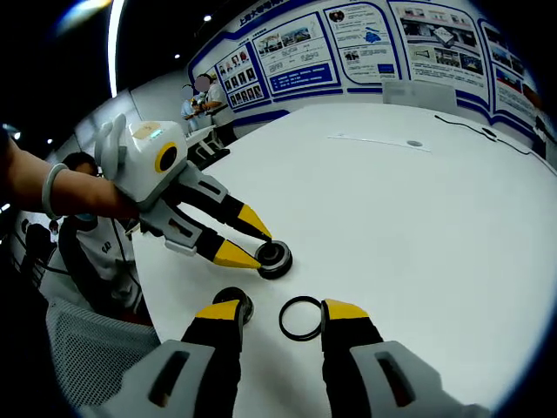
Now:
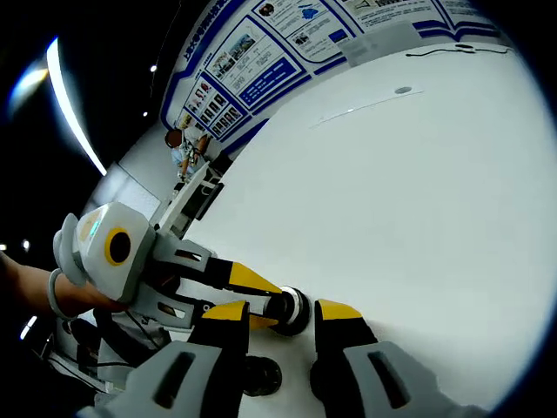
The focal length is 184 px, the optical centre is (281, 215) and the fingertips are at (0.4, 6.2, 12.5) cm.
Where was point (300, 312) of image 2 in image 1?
[284, 264]
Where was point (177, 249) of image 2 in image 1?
[200, 180]
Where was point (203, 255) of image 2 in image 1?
[222, 191]
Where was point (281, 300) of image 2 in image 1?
[273, 249]
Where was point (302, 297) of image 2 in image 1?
[290, 255]
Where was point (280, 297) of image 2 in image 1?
[273, 246]
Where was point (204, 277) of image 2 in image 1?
[217, 209]
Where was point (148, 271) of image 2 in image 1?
[169, 190]
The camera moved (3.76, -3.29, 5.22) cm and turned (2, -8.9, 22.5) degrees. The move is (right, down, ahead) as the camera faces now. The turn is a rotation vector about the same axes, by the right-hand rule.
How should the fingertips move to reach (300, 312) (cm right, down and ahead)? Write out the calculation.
Same point in image 1: (284, 264)
Lens distortion: too large to triangulate
Depth ≈ 13.2 cm
Right of the camera ≈ 1.5 cm
Down from the camera ≈ 7.7 cm
From the fingertips = (right, down, depth) - fingertips = (1.5, 7.7, 13.2) - (0.4, 6.2, 12.5) = (1.1, 1.5, 0.7) cm
Between the fingers? maybe
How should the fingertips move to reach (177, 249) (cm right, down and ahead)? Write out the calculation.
Same point in image 1: (200, 180)
Lens distortion: too large to triangulate
Depth ≈ 14.6 cm
Right of the camera ≈ -9.5 cm
Down from the camera ≈ 3.1 cm
From the fingertips = (right, down, depth) - fingertips = (-9.5, 3.1, 14.6) - (0.4, 6.2, 12.5) = (-9.9, -3.1, 2.1) cm
Between the fingers? no
